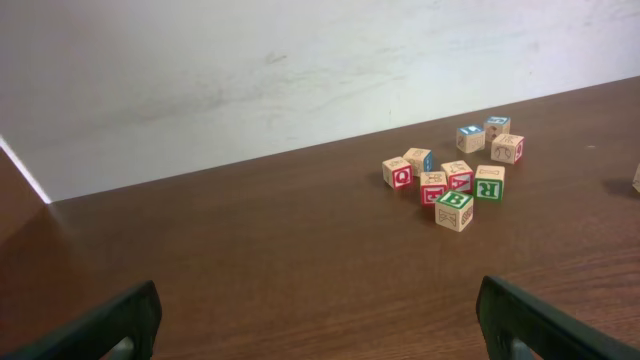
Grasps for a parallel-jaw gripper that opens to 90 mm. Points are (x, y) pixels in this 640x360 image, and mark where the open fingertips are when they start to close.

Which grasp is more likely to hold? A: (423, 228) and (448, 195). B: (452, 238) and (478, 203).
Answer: B

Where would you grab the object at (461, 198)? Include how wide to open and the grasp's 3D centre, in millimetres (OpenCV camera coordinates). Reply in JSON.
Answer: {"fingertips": [[426, 224], [483, 211]], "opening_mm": 65, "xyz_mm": [149, 41, 360]}

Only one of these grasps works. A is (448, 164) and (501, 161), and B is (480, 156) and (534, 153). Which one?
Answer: B

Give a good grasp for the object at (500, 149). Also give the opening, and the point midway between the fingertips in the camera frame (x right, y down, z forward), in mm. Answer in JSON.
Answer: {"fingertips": [[480, 159], [533, 151]], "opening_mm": 71, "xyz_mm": [259, -36, 449]}

